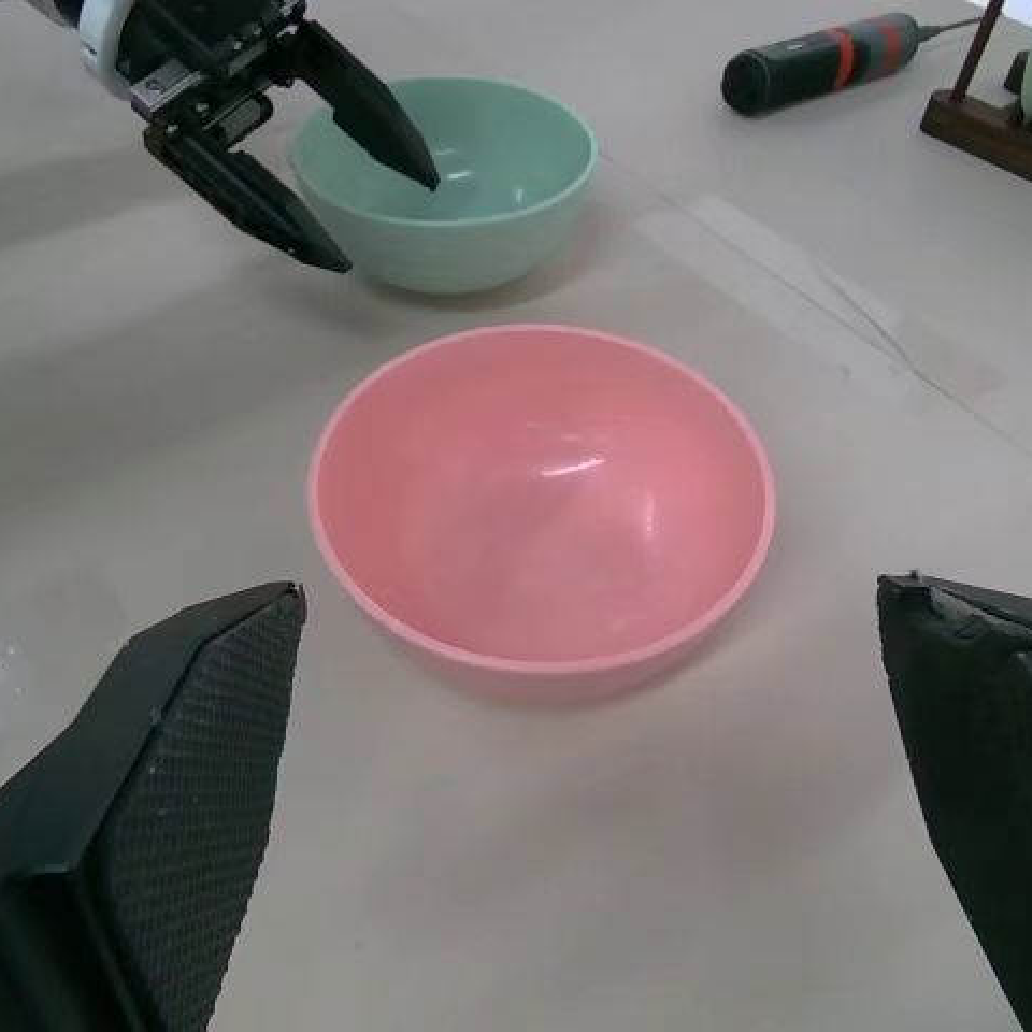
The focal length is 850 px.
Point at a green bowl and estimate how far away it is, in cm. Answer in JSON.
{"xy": [514, 151], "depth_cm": 41.9}
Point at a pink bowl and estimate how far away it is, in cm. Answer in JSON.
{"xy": [542, 504], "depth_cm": 30.0}
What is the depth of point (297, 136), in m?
0.35
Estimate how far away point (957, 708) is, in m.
0.08
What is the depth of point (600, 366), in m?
0.29
